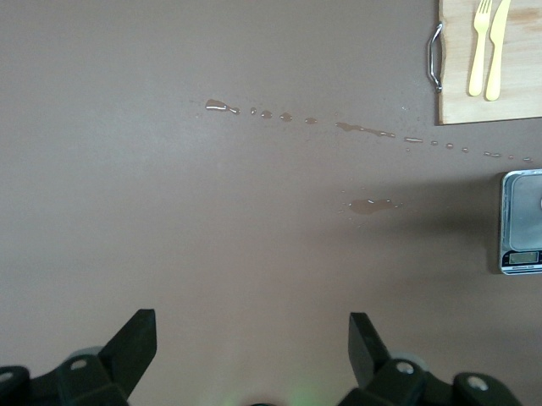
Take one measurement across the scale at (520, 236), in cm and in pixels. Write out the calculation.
Actual size ≈ 20.1 cm
Opposite edges: (520, 171), (520, 273)
Size in the image = 273 − 171 = 102 px
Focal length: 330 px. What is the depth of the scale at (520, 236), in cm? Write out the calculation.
Depth = focal length × actual size / size in the image = 330 × 20.1 / 102 = 65.0 cm
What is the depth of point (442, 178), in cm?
62.4
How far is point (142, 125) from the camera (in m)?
0.615
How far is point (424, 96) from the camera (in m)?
0.599
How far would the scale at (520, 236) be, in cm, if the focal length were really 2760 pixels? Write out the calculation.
Depth = focal length × actual size / size in the image = 2760 × 20.1 / 102 = 543.9 cm
